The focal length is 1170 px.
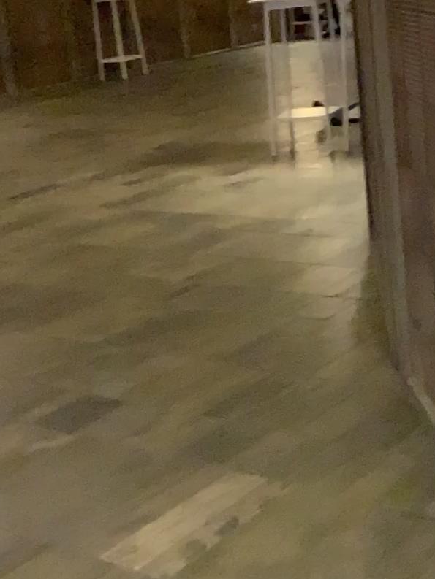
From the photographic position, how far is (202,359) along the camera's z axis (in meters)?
4.60

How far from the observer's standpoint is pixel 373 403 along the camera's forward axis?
3.99 m

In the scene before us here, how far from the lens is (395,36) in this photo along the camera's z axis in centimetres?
344

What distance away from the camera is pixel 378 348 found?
14.5ft

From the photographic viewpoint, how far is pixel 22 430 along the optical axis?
4.13 meters

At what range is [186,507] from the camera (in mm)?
3399

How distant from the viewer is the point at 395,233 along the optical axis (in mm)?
3739

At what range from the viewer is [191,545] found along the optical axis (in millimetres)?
3171
